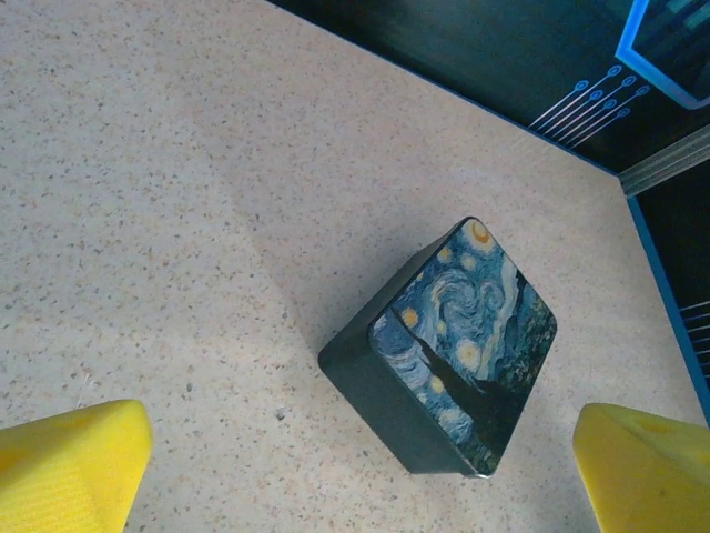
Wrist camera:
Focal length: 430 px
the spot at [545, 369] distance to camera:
0.466 metres
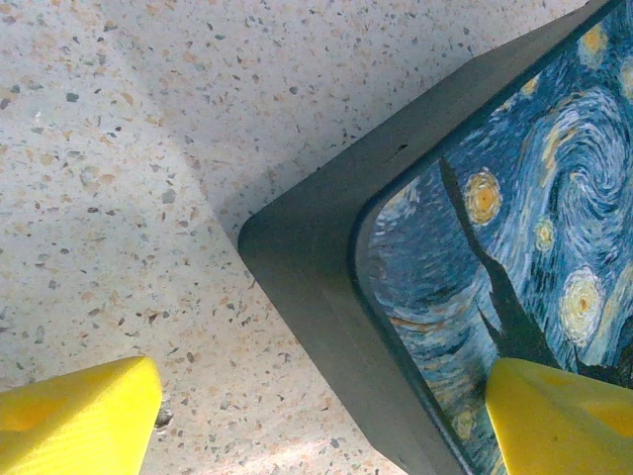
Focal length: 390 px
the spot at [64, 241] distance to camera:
0.112 metres
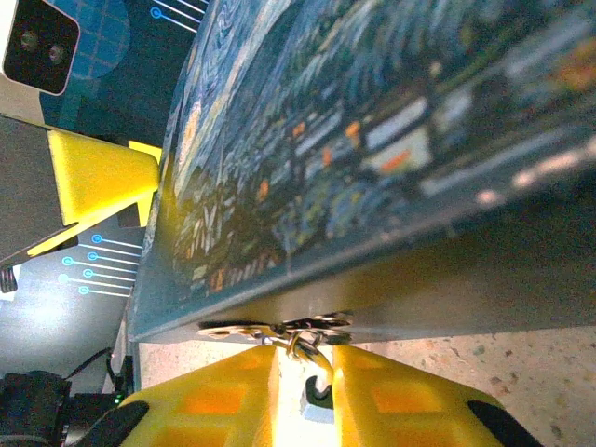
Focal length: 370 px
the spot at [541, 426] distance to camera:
0.081 metres
